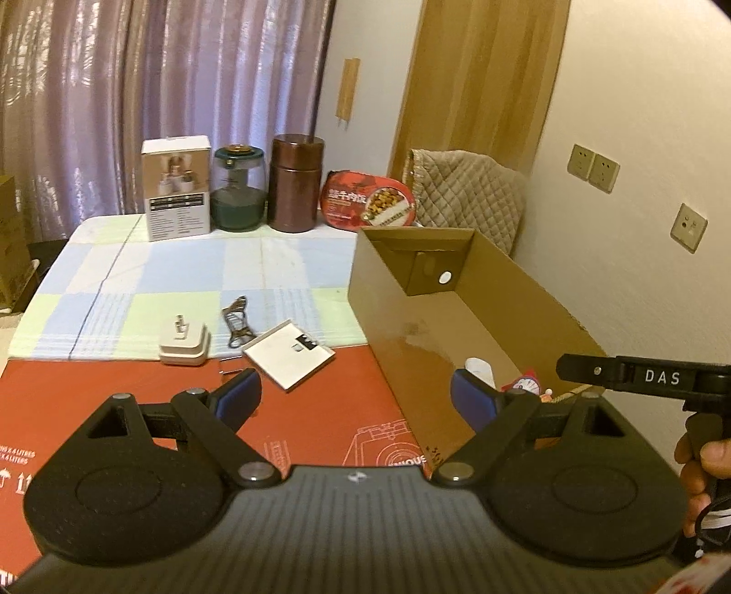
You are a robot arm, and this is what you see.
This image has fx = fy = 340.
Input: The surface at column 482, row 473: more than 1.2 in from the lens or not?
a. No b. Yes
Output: b
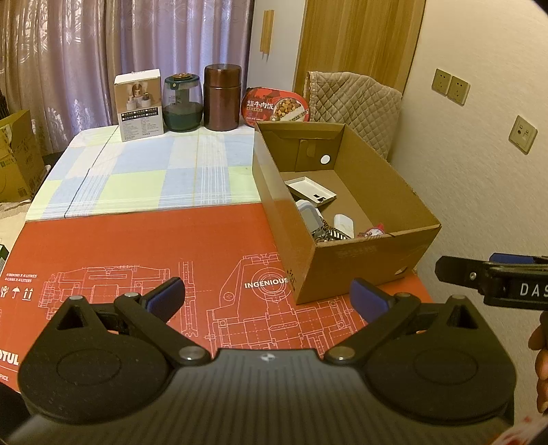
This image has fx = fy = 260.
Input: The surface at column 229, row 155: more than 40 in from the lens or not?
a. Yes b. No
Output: b
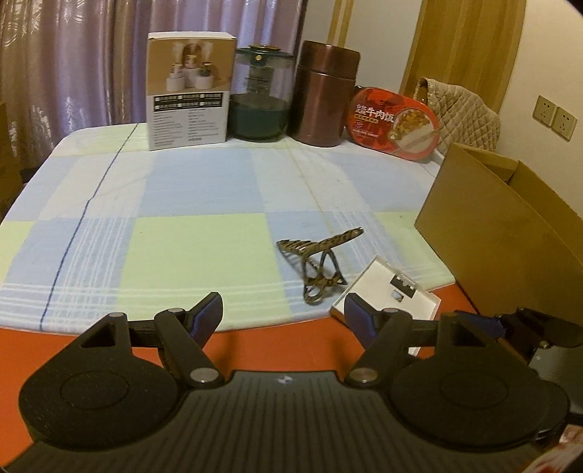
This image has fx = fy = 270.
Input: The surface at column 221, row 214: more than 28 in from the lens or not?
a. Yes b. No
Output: b
